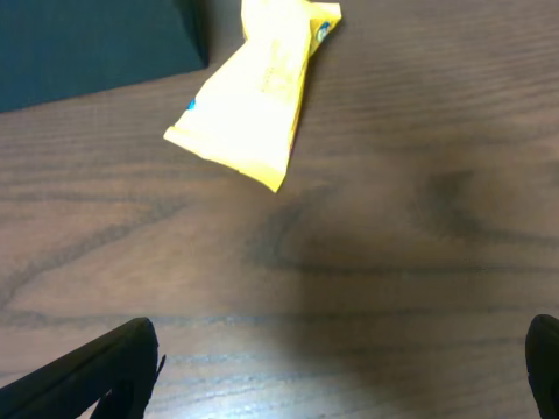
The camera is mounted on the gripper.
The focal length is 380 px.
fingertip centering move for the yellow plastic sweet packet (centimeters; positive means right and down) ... (-5.5, -2.6)
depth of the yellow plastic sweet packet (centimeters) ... 20.3
